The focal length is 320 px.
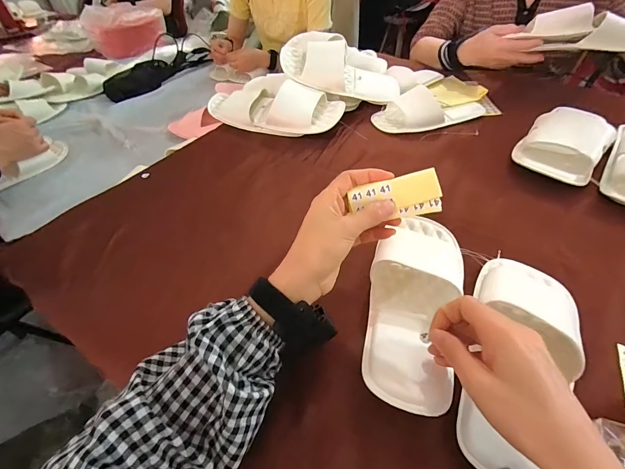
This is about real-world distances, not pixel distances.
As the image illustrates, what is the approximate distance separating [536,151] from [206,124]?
27.88 inches

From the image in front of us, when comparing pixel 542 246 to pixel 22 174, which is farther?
pixel 22 174

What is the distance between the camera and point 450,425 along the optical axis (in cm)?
28.5

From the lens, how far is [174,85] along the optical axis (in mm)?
1043

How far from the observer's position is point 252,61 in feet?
3.359

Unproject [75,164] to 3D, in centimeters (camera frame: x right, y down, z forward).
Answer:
(-56.9, -17.0, 73.6)

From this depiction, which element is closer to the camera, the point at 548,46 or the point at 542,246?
the point at 542,246

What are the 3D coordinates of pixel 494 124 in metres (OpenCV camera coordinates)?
(0.359, -0.219, 0.630)

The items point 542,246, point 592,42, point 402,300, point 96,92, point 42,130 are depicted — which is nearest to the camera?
point 402,300

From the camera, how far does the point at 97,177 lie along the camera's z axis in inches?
31.66

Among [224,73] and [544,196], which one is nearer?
[544,196]

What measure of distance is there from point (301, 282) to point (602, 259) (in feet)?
1.323

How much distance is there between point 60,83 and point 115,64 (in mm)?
253

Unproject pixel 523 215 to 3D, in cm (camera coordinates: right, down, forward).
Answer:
(30.5, -2.9, 46.8)

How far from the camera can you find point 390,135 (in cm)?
61.4

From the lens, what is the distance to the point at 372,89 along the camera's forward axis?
665 millimetres

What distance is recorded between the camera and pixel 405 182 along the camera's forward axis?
12.14 inches

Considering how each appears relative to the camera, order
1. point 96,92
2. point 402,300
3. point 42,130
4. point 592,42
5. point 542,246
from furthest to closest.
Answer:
point 96,92, point 42,130, point 592,42, point 542,246, point 402,300

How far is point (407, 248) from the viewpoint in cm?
39.8

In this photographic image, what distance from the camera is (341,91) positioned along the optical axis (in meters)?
0.639

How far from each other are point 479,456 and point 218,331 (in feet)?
0.767

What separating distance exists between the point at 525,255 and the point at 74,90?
1.364 meters

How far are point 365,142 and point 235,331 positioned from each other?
454 millimetres
